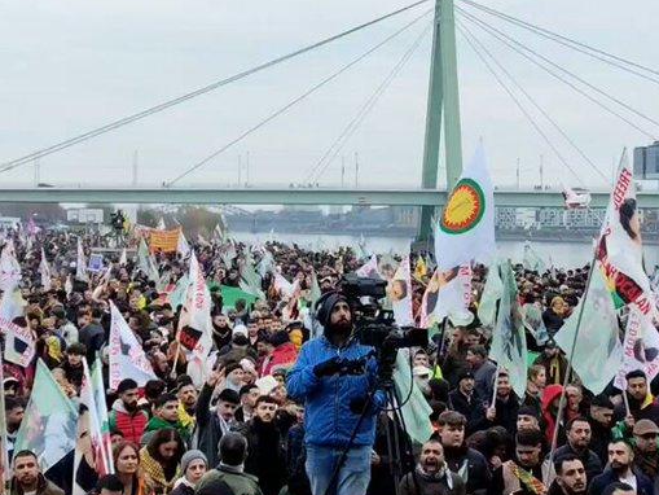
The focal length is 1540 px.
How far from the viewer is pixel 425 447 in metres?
7.88

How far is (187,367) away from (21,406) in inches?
179

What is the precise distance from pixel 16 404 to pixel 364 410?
307cm

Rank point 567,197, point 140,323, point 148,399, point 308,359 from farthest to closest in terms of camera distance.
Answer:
point 567,197, point 140,323, point 148,399, point 308,359

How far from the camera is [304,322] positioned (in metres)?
16.0

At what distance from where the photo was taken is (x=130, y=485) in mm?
7714

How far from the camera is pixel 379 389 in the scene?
7028 millimetres

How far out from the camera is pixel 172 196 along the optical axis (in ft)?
227

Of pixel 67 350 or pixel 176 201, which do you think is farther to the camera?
pixel 176 201

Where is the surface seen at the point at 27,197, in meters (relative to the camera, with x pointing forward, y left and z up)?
(68.94, 13.51, 2.23)

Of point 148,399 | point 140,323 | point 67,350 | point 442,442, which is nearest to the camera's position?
point 442,442

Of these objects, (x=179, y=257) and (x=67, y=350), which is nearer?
(x=67, y=350)

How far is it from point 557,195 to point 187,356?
50357mm

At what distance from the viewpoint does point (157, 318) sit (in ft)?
58.7

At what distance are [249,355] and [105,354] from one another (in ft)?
3.92

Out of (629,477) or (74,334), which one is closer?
(629,477)

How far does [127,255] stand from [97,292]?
54.0 ft

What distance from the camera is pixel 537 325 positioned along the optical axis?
16.9m

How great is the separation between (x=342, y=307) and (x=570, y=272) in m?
24.6

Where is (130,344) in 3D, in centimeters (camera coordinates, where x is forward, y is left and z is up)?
(1126, 146, -71)

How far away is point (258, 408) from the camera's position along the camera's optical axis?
8.78 metres

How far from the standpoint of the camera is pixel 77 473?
7982 millimetres

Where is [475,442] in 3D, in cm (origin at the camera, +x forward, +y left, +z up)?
(877, -83, -111)
